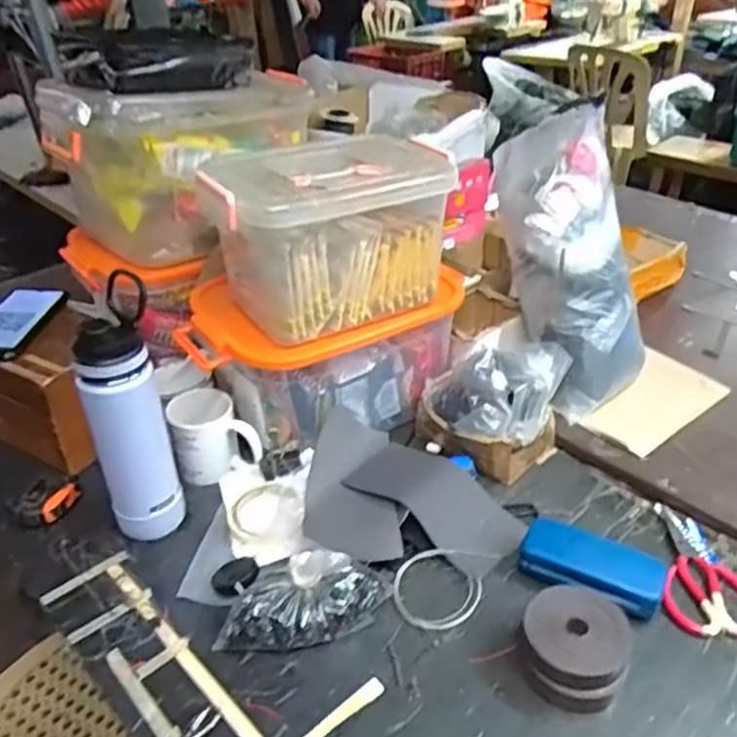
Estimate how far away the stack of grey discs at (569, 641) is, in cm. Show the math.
Edge pixels: (575, 586), (576, 712)
Actual size ≈ 12.0 cm
Size in pixels = √((576 − 575)² + (712 − 586)²) = 126 px
Focal length ≈ 680 px
Depth = focal length × actual size / size in pixels = 680 × 12.0 / 126 = 64.8 cm
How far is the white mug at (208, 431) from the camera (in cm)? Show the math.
Edge pixels: (190, 390), (217, 483)
Actual size ≈ 12.5 cm
Size in pixels = √((217 − 190)² + (483 − 390)²) = 97 px
Depth = focal length × actual size / size in pixels = 680 × 12.5 / 97 = 87.6 cm
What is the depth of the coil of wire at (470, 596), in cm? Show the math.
Edge pixels: (391, 589), (483, 589)
Actual size ≈ 10.0 cm
Size in pixels = 483 − 391 = 92 px
Depth = focal length × actual size / size in pixels = 680 × 10.0 / 92 = 73.9 cm
